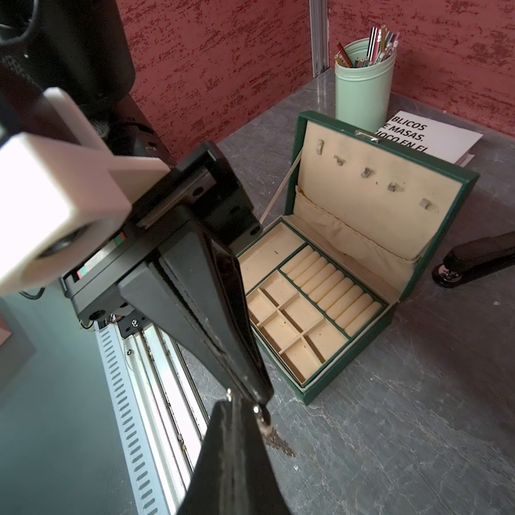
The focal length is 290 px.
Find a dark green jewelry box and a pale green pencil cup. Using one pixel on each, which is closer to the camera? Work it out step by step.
Dark green jewelry box: pixel (335, 263), depth ≈ 44.3 cm
Pale green pencil cup: pixel (364, 84), depth ≈ 54.2 cm
Compare the depths: 44.3 < 54.2
Closer to the camera: dark green jewelry box
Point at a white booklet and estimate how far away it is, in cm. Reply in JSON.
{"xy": [446, 142], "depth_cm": 51.7}
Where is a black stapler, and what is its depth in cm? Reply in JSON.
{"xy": [481, 256], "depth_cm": 39.0}
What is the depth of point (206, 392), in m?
0.451
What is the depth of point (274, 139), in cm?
73.3
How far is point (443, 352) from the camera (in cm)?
39.0
